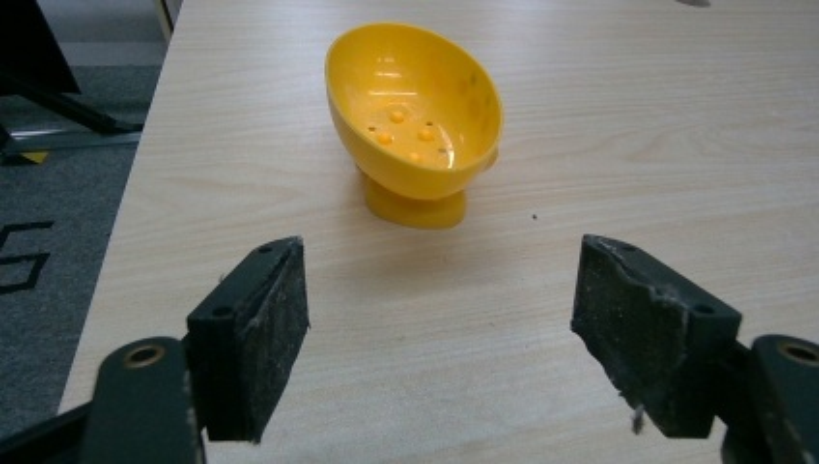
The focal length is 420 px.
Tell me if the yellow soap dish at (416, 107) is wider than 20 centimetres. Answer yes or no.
No.
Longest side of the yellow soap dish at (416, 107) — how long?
It measures roughly 10.1 centimetres.
